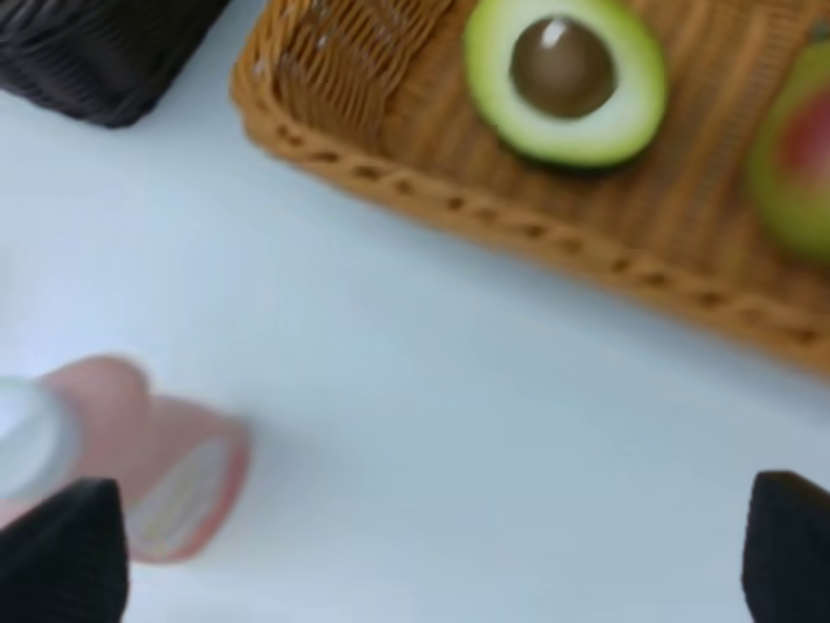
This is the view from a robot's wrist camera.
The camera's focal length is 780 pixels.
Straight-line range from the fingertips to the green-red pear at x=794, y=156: 17.9 centimetres.
